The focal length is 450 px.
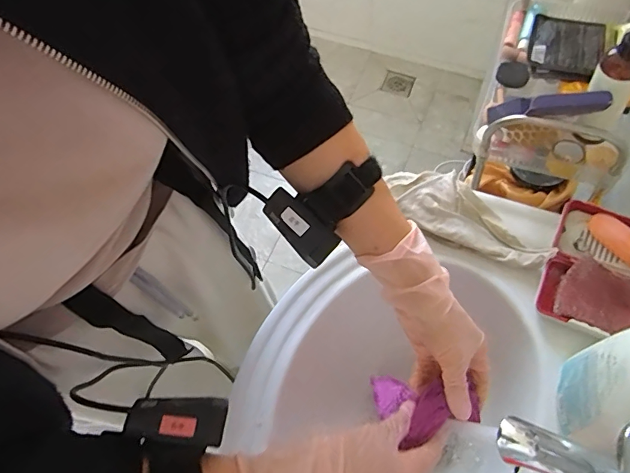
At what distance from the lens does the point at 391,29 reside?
1679 mm

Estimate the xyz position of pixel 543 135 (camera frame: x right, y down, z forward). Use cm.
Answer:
(33.2, -14.7, 63.2)

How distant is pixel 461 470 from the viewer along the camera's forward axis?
546 millimetres

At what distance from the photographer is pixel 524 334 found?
1.662 ft

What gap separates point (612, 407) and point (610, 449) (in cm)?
3.5

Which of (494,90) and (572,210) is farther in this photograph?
(494,90)

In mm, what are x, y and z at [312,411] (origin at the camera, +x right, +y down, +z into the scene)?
(-3, 236, 616)

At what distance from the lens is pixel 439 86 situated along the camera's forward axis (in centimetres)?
170.1

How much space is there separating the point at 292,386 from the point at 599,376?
0.396m

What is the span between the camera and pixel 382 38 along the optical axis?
5.647 ft

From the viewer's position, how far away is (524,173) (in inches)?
30.16

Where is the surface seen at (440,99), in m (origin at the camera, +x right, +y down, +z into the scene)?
(0.467, -0.505, 1.646)

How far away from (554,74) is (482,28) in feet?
3.059

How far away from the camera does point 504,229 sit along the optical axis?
1.820 feet

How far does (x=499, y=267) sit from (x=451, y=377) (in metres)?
0.196

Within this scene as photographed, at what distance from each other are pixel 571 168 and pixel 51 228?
59.9 cm

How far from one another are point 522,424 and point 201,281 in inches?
15.11

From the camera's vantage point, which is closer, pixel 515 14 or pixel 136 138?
pixel 136 138

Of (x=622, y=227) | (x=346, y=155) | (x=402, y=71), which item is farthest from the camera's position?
(x=402, y=71)

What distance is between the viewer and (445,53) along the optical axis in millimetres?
1613

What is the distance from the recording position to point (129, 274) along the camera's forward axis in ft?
1.412

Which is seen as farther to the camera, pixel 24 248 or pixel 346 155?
pixel 346 155

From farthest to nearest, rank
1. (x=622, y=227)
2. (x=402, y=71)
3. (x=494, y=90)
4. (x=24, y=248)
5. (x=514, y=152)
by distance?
1. (x=402, y=71)
2. (x=494, y=90)
3. (x=514, y=152)
4. (x=622, y=227)
5. (x=24, y=248)
